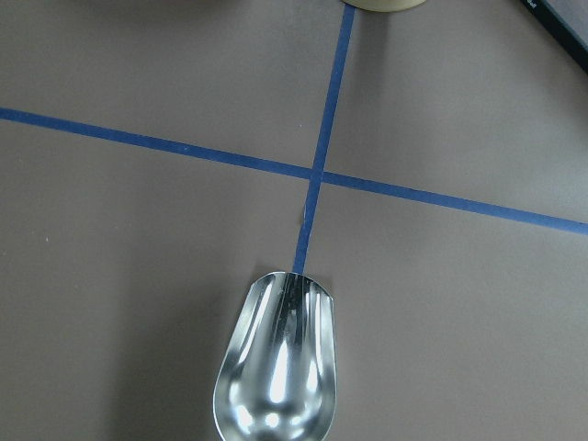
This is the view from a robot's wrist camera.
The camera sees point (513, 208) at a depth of 38.5 cm.
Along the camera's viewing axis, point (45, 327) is 36.6 cm out.
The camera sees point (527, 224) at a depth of 38.5 cm.
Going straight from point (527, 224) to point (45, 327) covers 43.6 cm.
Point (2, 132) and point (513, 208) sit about 45.8 cm from each other.
